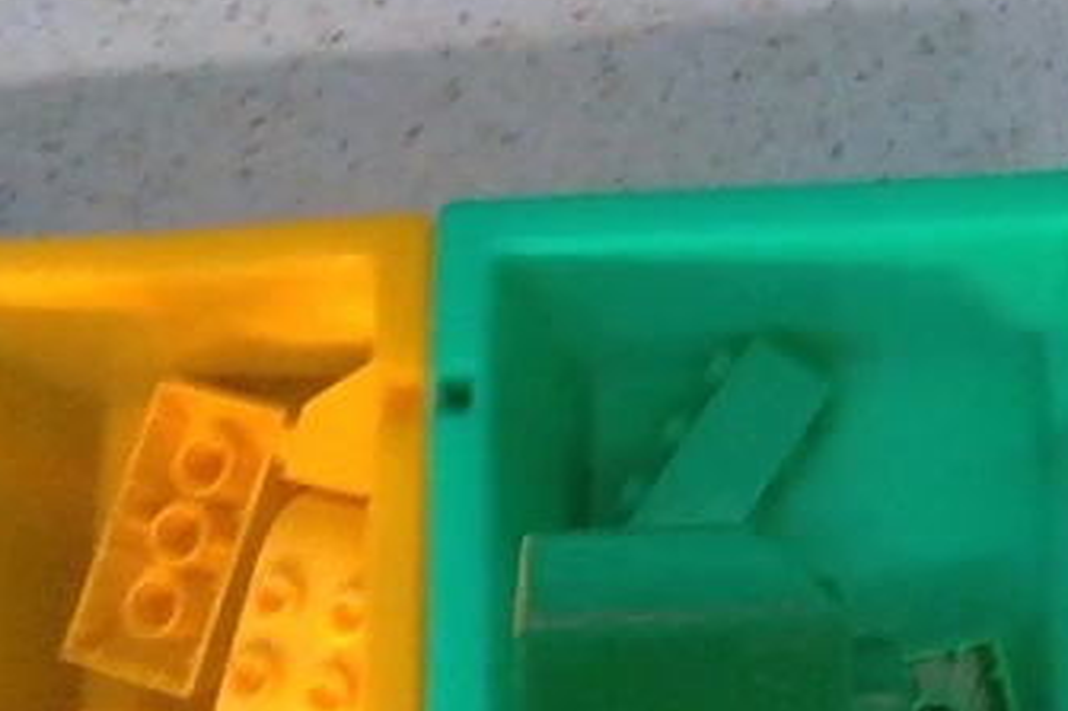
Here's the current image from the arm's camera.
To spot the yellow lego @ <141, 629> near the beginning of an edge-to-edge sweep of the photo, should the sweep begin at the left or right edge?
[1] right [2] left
[2] left
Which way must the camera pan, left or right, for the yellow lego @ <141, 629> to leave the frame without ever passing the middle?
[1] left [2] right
[2] right
